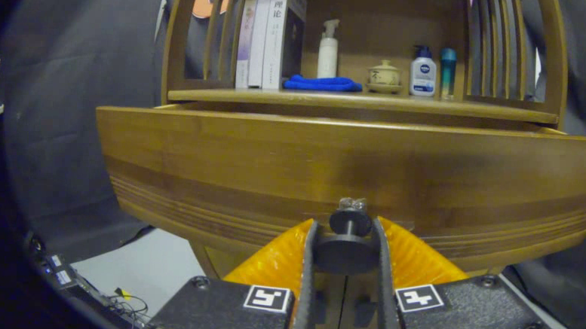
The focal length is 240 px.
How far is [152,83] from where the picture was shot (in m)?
0.914

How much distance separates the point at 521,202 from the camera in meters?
0.114

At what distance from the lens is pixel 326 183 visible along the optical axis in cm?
14.9

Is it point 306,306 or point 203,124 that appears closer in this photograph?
point 306,306

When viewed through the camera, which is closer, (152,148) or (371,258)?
(371,258)

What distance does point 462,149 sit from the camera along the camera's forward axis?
4.57 inches

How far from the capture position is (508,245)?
12.8 cm

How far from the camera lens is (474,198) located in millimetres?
124

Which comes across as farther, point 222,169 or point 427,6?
point 427,6

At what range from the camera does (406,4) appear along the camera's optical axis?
1.557 feet

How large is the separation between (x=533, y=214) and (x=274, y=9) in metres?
0.567

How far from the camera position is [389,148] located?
13.0 cm

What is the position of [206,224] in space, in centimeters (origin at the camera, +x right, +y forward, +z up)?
(-7.8, 19.8, -6.2)

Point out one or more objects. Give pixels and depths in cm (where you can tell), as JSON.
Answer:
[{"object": "white pump bottle", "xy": [327, 52], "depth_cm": 53.2}, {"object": "slim teal bottle", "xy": [449, 71], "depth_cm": 48.4}, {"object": "small lidded ceramic pot", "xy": [384, 77], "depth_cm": 52.1}, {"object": "folded blue cloth", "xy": [321, 83]}]

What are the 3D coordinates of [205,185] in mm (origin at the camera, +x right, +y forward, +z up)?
(-69, 181, -21)

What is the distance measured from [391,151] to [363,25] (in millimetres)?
605

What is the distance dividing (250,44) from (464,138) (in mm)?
475

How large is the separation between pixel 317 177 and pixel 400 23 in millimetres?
631
